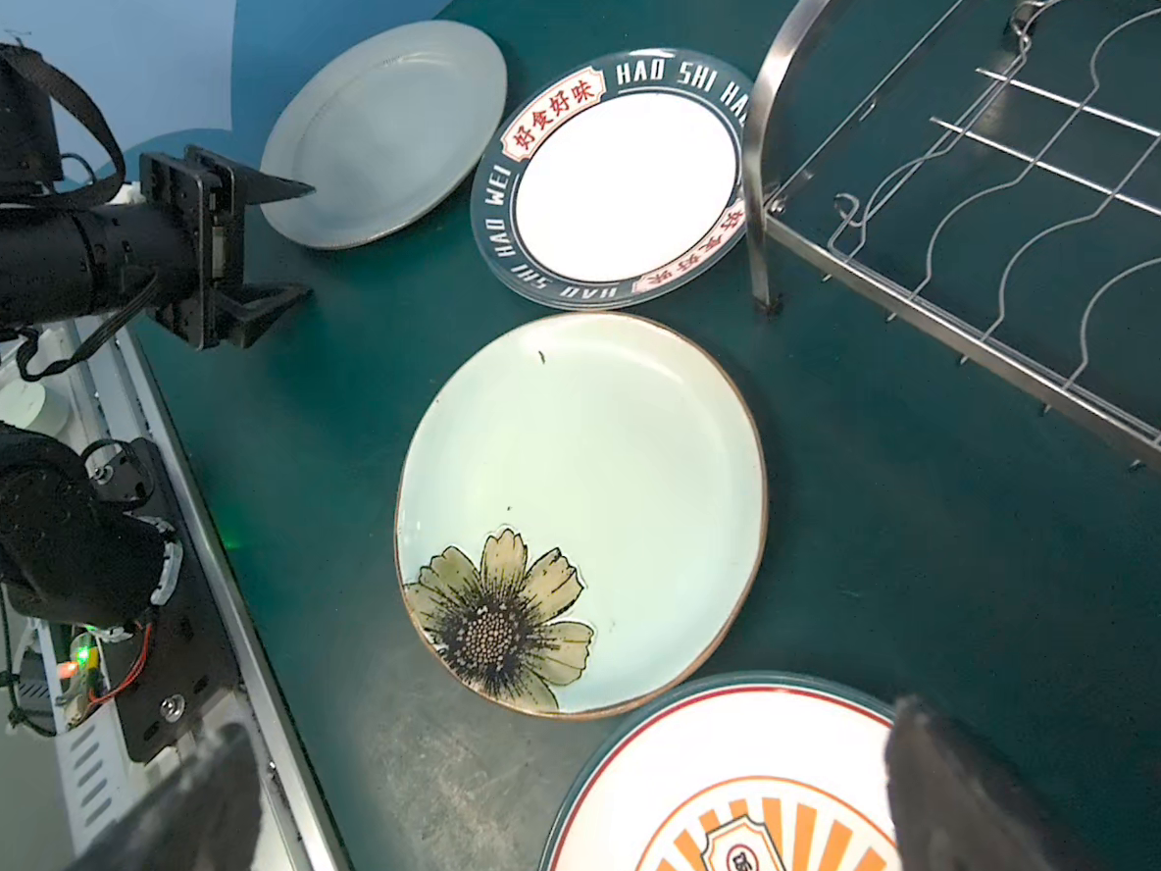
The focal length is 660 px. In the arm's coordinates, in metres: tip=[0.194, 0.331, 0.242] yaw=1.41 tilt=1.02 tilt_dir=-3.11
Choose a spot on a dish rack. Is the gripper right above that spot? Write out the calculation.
Dish rack: pixel (1154, 181)
Spot straight below the gripper: (713, 791)
Gap right in the picture ≈ 0.243 m
Gap up in the picture ≈ 0.244 m
Picture right, in the arm's axes = (cos(yaw), sin(yaw)) = (cos(1.41), sin(1.41)) = (0.160, 0.987)
Picture up, in the arm's axes = (-sin(yaw), cos(yaw)) = (-0.987, 0.160)
Move = gap right · picture right + gap up · picture up = 0.243 · (0.160, 0.987) + 0.244 · (-0.987, 0.160) = (-0.202, 0.279) m
Target = tip + move = (0.194, 0.331) + (-0.202, 0.279) = (-0.008, 0.610) m
Distance to move = √((-0.202)² + 0.279²) = 0.344 m
Lined up (within 0.02 m)? 0.344 ≥ 0.02, so no
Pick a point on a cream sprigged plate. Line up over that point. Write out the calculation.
Cream sprigged plate: pixel (580, 529)
Spot straight below the gripper: (713, 791)
Gap right in the picture ≈ -0.058 m
Gap up in the picture ≈ 0.113 m
Picture right, in the arm's axes = (cos(yaw), sin(yaw)) = (cos(1.41), sin(1.41)) = (0.160, 0.987)
Picture up, in the arm's axes = (-sin(yaw), cos(yaw)) = (-0.987, 0.160)
Move = gap right · picture right + gap up · picture up = -0.058 · (0.160, 0.987) + 0.113 · (-0.987, 0.160) = (-0.121, -0.039) m
Target = tip + move = (0.194, 0.331) + (-0.121, -0.039) = (0.073, 0.292) m
Distance to move = √((-0.121)² + (-0.039)²) = 0.127 m
Already lined up (within 0.02 m)? 0.127 ≥ 0.02, so no
